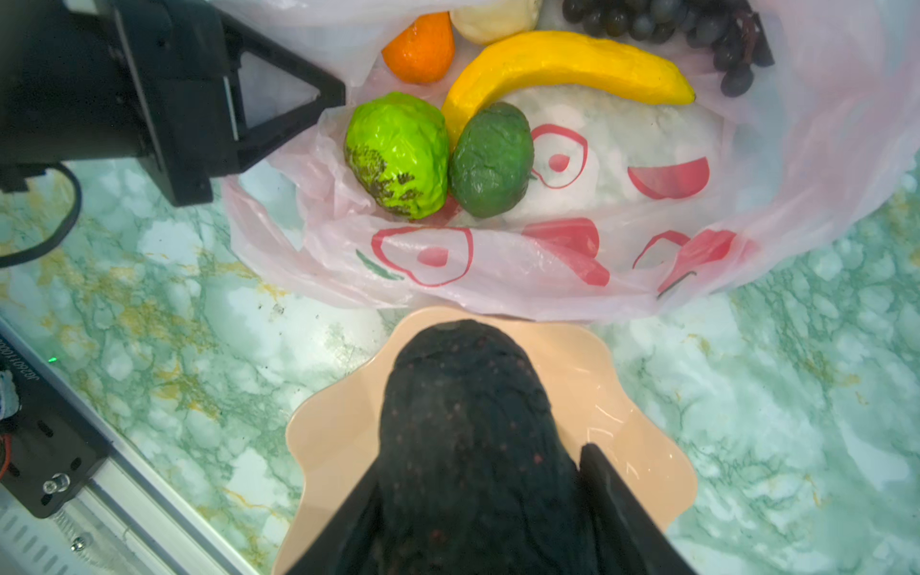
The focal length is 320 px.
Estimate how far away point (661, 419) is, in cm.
25.3
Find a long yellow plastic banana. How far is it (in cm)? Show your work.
Pixel: (534, 58)
Edge pixels: (447, 97), (661, 58)
Size in pixels = sqrt((661 - 447)**2 + (97 - 58)**2) = 218 px
True size ~ 15.1 cm
Depth = focal length * true size / size in pixels = 320 * 15.1 / 218 = 22.2 cm
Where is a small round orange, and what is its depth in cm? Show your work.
Pixel: (419, 52)
Edge pixels: (397, 77), (452, 29)
Size in pixels = sqrt((452 - 397)**2 + (77 - 29)**2) = 73 px
True size ~ 4.9 cm
Depth = focal length * true size / size in pixels = 320 * 4.9 / 73 = 21.5 cm
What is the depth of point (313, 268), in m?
0.19
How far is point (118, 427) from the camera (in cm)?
25.8
